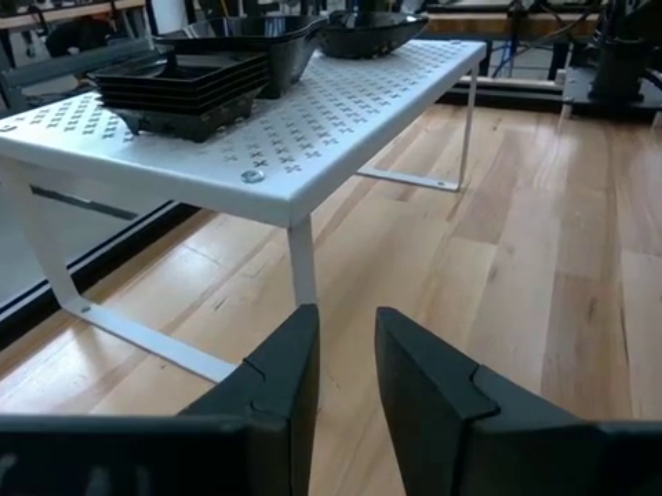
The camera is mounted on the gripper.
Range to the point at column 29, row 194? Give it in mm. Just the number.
287
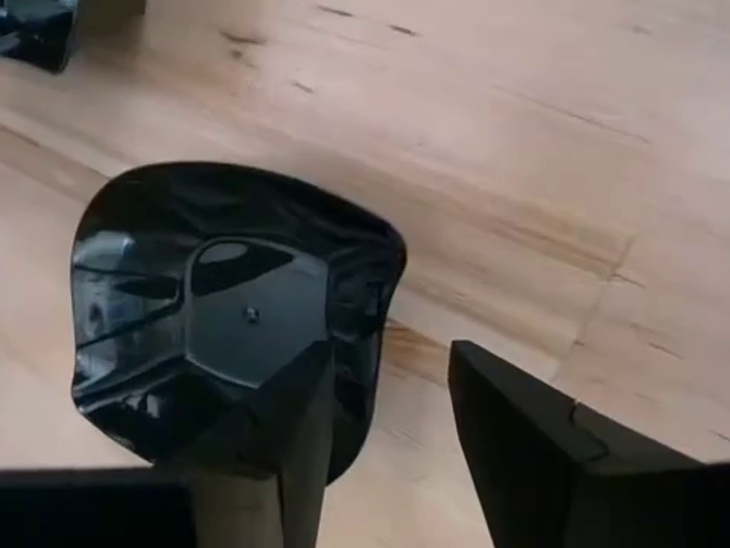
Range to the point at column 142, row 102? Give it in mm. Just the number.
145
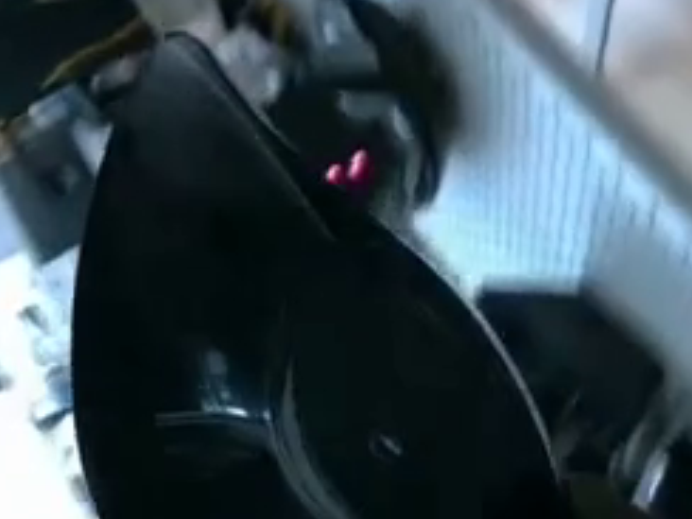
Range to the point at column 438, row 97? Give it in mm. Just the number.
415
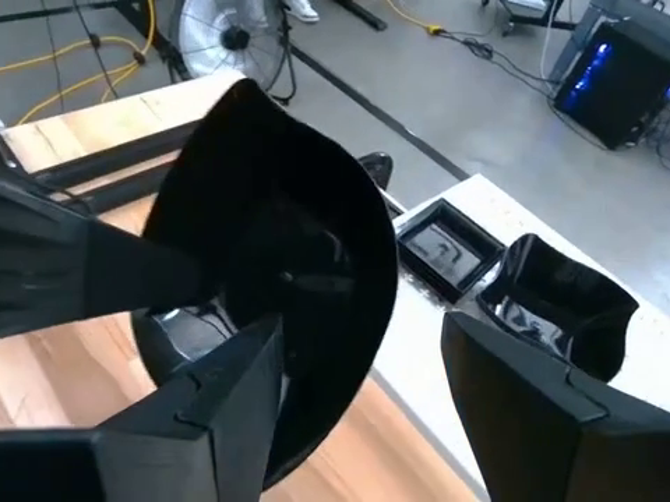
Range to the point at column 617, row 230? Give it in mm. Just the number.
2103
